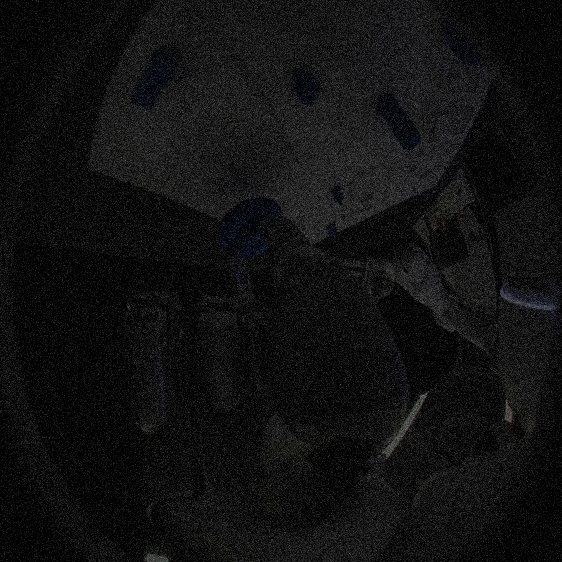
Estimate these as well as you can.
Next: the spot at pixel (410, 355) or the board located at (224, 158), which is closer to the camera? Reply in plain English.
The board located at (224, 158) is the nearer one.
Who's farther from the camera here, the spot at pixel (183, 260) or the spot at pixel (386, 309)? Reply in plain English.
Probably the spot at pixel (386, 309).
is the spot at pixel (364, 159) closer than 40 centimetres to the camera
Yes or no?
Yes.
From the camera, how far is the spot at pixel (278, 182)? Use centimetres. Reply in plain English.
Maybe 15.9 centimetres.
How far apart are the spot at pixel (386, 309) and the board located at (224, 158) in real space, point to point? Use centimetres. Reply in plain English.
About 132.2 centimetres, straight-line.
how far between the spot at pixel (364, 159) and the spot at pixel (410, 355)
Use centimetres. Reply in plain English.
My estimate is 140.0 centimetres.
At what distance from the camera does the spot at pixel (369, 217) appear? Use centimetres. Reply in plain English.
The spot at pixel (369, 217) sits about 31.9 centimetres away.
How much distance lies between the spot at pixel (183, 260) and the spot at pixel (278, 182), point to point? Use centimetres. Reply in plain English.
My estimate is 19.3 centimetres.
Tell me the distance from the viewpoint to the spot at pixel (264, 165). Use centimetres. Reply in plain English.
It's 13.2 centimetres away.
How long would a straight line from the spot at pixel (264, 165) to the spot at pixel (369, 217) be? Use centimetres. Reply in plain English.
I get 29.4 centimetres.
